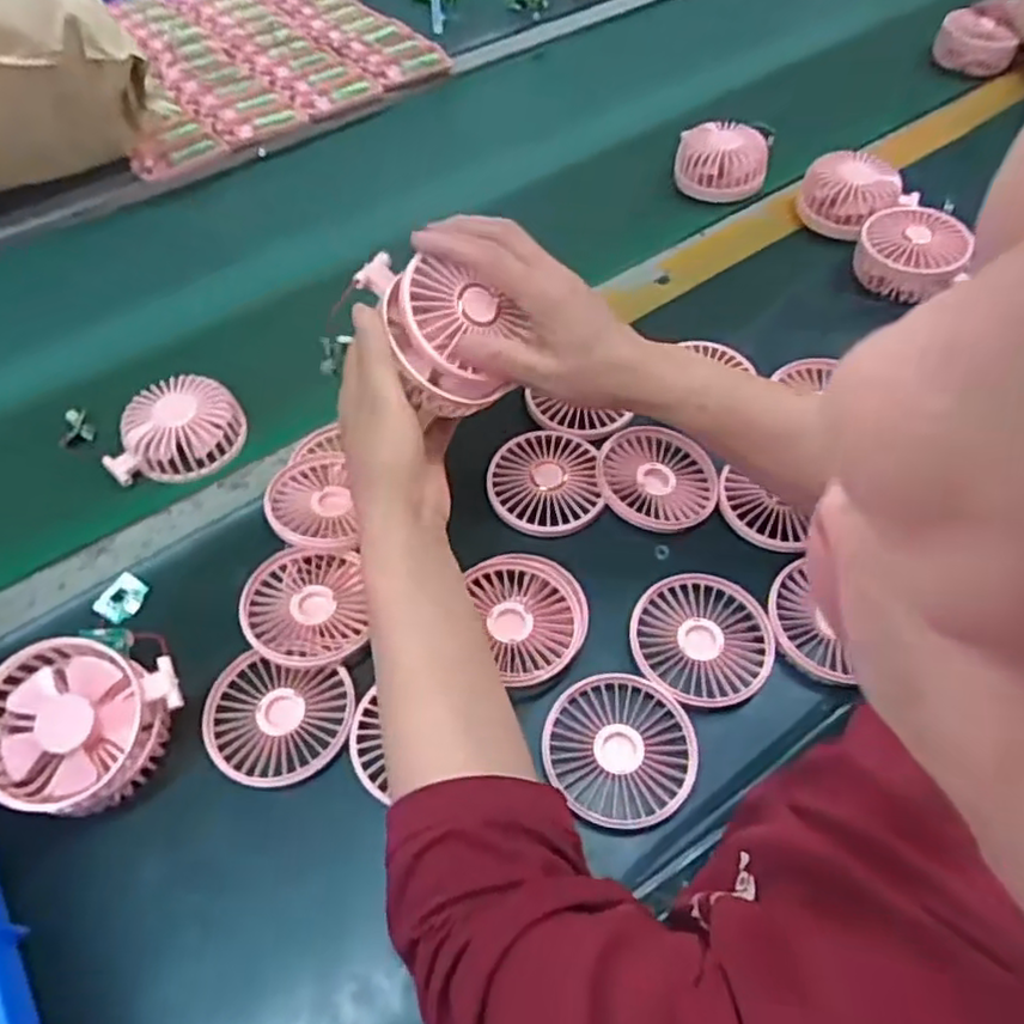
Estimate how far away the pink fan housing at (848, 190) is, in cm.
72.0
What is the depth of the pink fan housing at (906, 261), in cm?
67.2
